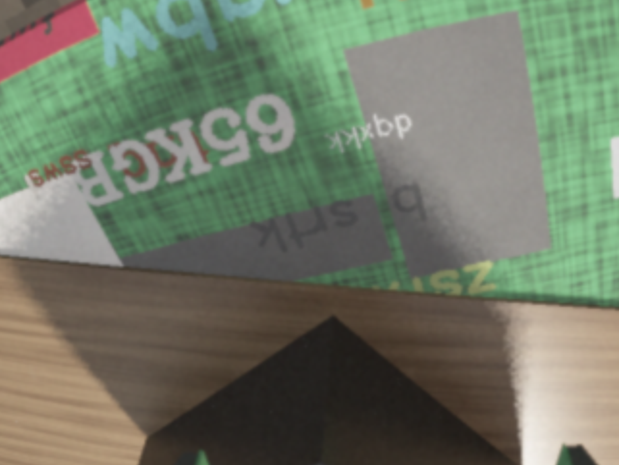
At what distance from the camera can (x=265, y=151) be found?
16.6 cm

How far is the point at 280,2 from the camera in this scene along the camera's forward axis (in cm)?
14.1

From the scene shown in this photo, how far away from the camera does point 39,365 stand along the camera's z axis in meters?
0.226

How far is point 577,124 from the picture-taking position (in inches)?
5.91

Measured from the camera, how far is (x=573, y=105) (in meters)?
0.147

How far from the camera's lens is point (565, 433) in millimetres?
222

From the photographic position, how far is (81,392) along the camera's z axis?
233mm

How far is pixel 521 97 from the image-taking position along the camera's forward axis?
0.148 metres
